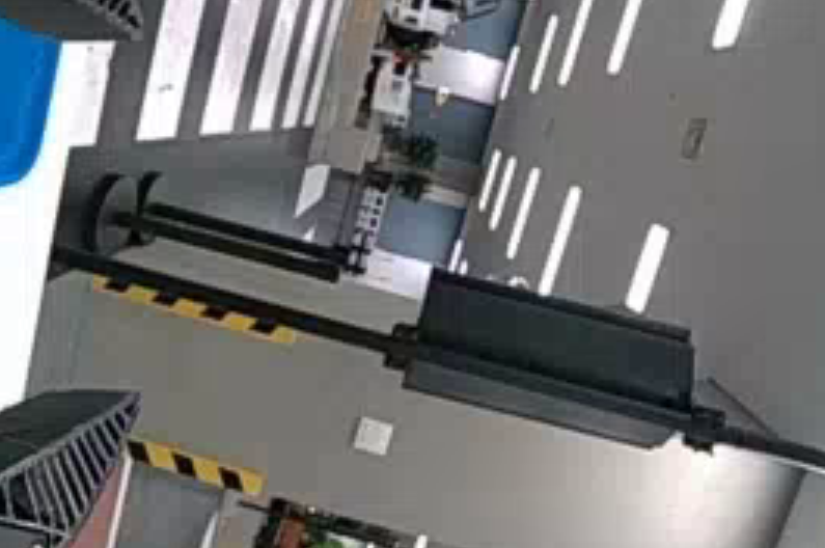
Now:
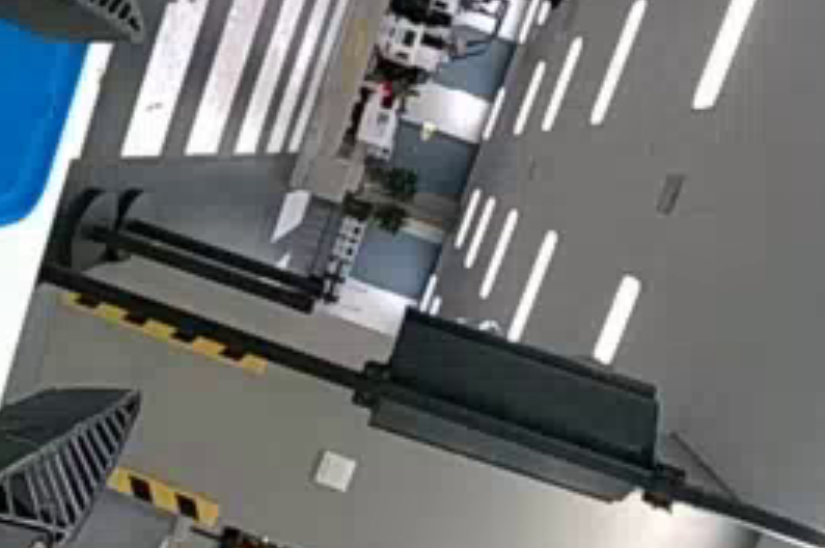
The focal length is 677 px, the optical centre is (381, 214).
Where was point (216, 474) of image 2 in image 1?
[260, 448]
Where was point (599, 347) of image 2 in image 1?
[630, 297]
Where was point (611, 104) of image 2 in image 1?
[628, 52]
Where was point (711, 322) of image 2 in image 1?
[743, 264]
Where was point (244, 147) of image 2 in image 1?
[259, 124]
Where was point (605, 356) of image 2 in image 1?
[637, 306]
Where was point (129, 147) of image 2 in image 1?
[143, 131]
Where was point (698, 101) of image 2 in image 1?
[718, 40]
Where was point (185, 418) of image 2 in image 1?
[221, 394]
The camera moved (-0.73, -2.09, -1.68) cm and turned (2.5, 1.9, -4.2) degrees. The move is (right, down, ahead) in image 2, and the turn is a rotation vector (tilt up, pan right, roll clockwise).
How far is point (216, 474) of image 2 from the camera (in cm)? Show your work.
Match in image 1: (260, 448)
Lens distortion: small
With the camera's turn undone = (260, 448) rotated by (-2.5, -1.9, 4.2) degrees = (216, 473)
Shift in y = 473 - 474 = -1 px, too small to triangulate
Depth: about 237.9 cm
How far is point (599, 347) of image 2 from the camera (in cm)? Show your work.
Match in image 1: (630, 297)
Lens distortion: small
With the camera's turn undone = (630, 297) rotated by (-2.5, -1.9, 4.2) degrees = (599, 343)
Shift in y = 343 - 347 = -4 px, too small to triangulate
Depth: about 437.6 cm
